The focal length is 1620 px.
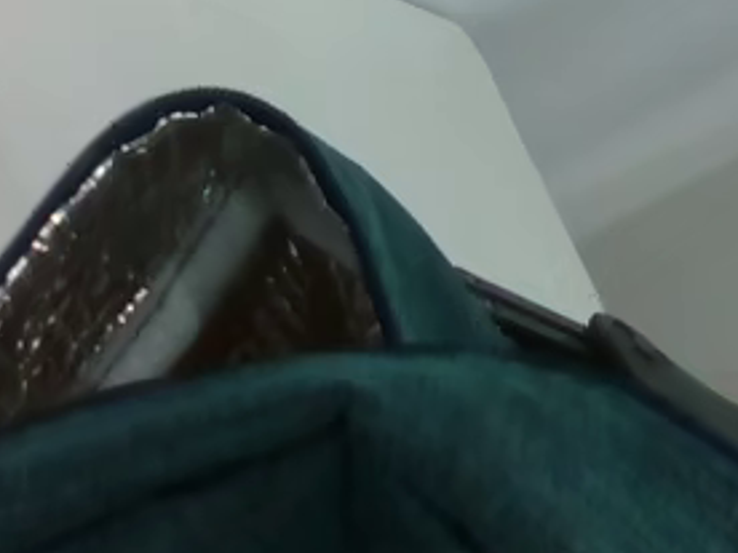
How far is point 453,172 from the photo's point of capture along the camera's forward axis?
78.1 cm

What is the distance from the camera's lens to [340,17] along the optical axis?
0.737 m

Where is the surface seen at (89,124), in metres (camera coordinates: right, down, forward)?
(-0.087, -0.048, 0.512)

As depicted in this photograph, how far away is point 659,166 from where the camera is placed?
1.467m

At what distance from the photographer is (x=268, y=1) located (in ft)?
2.214

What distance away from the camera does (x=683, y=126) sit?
1347mm

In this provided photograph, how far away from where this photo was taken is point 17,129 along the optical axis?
0.476 metres

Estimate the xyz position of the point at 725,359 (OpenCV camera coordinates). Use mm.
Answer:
(355, 83, 1606)

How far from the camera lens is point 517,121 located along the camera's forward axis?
1123 millimetres

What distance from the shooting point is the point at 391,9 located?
31.57 inches

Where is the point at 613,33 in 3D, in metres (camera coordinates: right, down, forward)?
(0.154, -0.153, 1.017)

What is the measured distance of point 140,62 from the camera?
1.828 ft
